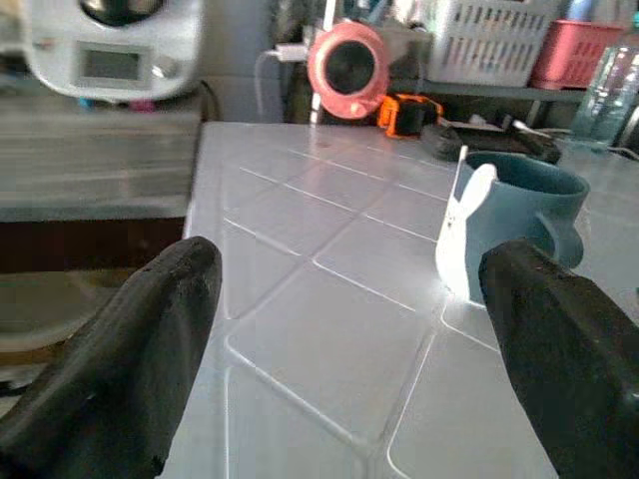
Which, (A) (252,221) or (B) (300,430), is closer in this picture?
(B) (300,430)

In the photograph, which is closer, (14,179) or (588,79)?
(14,179)

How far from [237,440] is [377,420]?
67 millimetres

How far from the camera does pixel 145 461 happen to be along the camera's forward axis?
0.07 m

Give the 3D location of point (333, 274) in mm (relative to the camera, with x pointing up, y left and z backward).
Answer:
(-31, -12, -306)

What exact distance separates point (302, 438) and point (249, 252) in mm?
167

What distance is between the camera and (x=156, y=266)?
0.259ft

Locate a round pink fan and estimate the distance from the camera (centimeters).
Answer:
(344,62), 65.1 centimeters

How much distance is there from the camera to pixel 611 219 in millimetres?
456

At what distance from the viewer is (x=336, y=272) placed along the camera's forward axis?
12.15 inches

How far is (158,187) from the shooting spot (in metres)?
0.43

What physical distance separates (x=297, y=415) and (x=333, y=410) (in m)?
0.02

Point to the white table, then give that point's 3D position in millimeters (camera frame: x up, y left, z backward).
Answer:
(329, 289), at (-40, -8, -288)

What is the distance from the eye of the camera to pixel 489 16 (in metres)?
0.69

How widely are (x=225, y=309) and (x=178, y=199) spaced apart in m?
0.19

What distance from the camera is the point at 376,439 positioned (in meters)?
0.19

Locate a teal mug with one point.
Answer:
[514,235]

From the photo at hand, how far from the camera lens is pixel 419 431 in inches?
7.56

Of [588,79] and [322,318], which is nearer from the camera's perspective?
[322,318]

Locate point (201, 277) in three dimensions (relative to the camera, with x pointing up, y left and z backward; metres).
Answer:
(-0.009, 0.024, -0.083)
